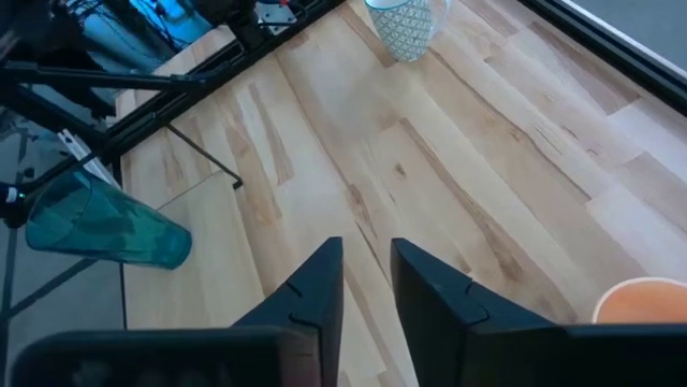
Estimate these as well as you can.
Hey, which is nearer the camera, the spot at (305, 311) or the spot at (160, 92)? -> spot at (305, 311)
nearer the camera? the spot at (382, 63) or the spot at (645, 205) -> spot at (645, 205)
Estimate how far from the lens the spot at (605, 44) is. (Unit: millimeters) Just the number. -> 413
